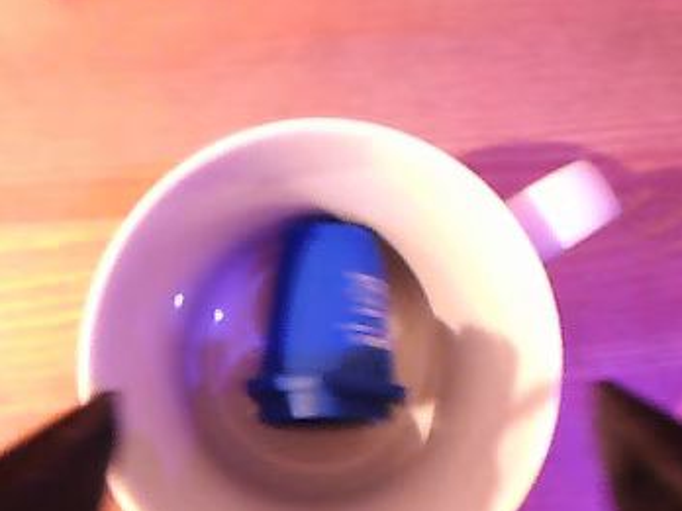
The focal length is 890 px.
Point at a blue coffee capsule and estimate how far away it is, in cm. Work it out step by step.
Position in the image: (324, 374)
Edges: (327, 220), (327, 421)
Span in pixels = 421 - 220 = 201 px
Actual span: about 4.5 cm
Depth = focal length * actual span / span in pixels = 890 * 4.5 / 201 = 19.9 cm
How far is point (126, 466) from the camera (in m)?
0.15
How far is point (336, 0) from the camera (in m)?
0.25
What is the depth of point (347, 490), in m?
0.20
